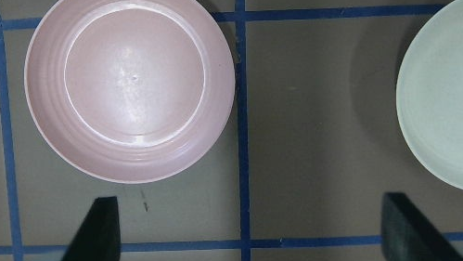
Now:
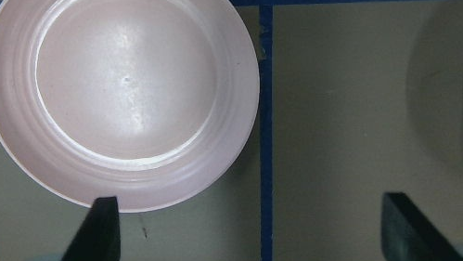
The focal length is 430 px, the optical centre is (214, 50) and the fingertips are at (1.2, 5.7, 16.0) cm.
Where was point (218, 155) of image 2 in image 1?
[204, 137]
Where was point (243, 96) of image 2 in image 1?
[223, 90]
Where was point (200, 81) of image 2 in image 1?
[191, 79]
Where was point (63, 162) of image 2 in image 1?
[83, 144]
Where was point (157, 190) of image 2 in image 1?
[156, 166]
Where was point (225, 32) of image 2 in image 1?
[209, 40]
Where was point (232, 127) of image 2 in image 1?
[215, 115]
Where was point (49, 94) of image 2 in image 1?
[74, 90]
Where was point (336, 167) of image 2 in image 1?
[299, 150]
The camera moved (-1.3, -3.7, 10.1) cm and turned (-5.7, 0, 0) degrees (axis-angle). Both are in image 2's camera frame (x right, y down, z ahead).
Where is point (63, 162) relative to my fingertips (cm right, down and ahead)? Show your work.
Match in image 1: (83, 144)
Lens distortion: small
With the camera's turn undone = (83, 144) rotated by (5.7, 0, 0) degrees = (85, 100)
Disparity in y = 100 − 162 = -62 px
Pixels from centre = 100 − 50 = 50 px
Depth = (focal length × move down − pixels from centre × move ahead) ÷ disparity = (430 × (-3.7) − 50 × 10.1) ÷ (-62) = (-1591 − 505) ÷ (-62) = -2096 ÷ (-62) = 33.8 cm
Right of the camera = (x − centre x) × depth ÷ focal length = (63 − 214) × 33.8 ÷ 430 = -11.9 cm
Down from the camera = (y − centre y) × depth ÷ focal length = (162 − 50) × 33.8 ÷ 430 = 8.8 cm
From the fingertips = (right, down, depth) − fingertips = (-11.9, 8.8, 33.8) − (1.2, 5.7, 16.0) = (-13.1, 3.1, 17.8) cm
Between the fingers? no
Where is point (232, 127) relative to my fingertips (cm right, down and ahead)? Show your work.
Match in image 1: (215, 115)
Lens distortion: small
With the camera's turn undone = (215, 115) rotated by (5.7, 0, 0) degrees = (215, 72)
Disparity in y = 72 − 127 = -55 px
Pixels from centre = 72 − 50 = 22 px
Depth = (focal length × move down − pixels from centre × move ahead) ÷ disparity = (430 × (-3.7) − 22 × 10.1) ÷ (-55) = (-1591 − 222.2) ÷ (-55) = -1813.2 ÷ (-55) = 33.0 cm
Right of the camera = (x − centre x) × depth ÷ focal length = (232 − 214) × 33.0 ÷ 430 = 1.4 cm
Down from the camera = (y − centre y) × depth ÷ focal length = (127 − 50) × 33.0 ÷ 430 = 5.9 cm
From the fingertips = (right, down, depth) − fingertips = (1.4, 5.9, 33.0) − (1.2, 5.7, 16.0) = (0.2, 0.2, 17.0) cm
Between the fingers? no
